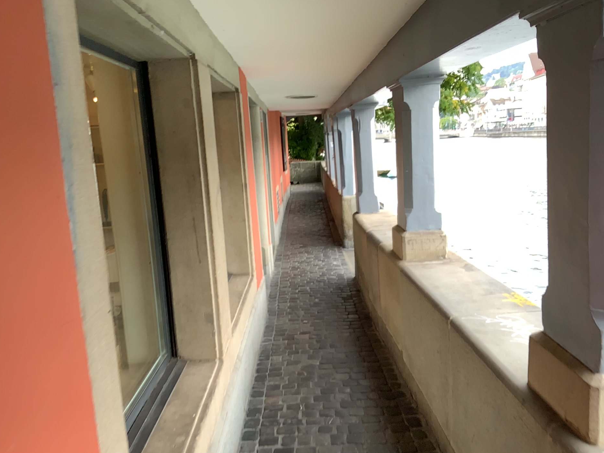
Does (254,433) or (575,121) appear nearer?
(575,121)

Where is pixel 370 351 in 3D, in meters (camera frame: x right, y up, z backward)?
(0.48, -0.88, -3.66)

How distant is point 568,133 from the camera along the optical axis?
4.37 feet

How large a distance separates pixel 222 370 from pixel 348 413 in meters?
0.81

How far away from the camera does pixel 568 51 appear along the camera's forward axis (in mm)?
1312

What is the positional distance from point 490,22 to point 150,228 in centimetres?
162

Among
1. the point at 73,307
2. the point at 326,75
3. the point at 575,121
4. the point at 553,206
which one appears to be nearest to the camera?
the point at 73,307

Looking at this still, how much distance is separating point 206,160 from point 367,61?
6.83 ft

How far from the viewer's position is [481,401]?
6.23 feet

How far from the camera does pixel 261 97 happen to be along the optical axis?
4884 mm

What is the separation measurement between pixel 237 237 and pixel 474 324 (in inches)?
85.0

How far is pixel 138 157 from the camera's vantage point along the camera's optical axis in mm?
2324

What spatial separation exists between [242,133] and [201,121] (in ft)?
5.17

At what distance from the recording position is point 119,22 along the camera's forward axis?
154cm

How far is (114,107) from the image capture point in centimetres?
230

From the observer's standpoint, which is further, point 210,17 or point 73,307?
point 210,17

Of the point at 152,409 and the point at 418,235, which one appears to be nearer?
the point at 152,409

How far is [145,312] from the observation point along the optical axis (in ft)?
8.00

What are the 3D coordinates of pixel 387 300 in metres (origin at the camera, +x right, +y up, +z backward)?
(0.61, -0.53, -3.72)

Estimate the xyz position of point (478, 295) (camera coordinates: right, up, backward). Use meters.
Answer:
(0.83, -0.32, -2.43)

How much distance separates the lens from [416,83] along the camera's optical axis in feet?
10.4

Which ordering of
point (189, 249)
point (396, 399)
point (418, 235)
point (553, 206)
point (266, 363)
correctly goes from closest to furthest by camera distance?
point (553, 206) < point (189, 249) < point (396, 399) < point (418, 235) < point (266, 363)

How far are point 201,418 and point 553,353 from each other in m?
1.23
